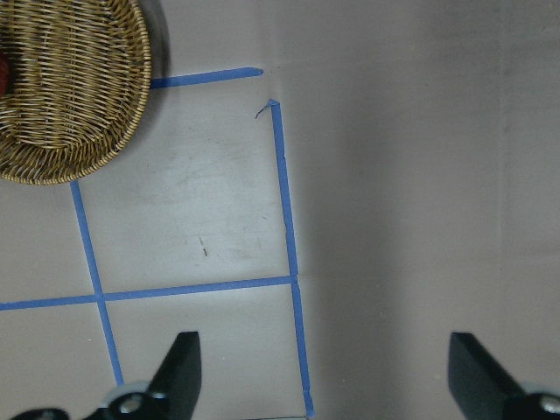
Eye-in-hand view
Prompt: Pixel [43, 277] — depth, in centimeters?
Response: 48.6 centimeters, roughly.

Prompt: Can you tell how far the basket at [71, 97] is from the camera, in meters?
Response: The camera is 0.431 meters from the basket at [71, 97].

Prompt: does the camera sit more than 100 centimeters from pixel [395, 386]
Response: No.

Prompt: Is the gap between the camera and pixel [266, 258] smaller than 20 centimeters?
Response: No.

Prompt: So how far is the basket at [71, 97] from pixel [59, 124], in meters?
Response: Roughly 0.033 meters in a straight line.

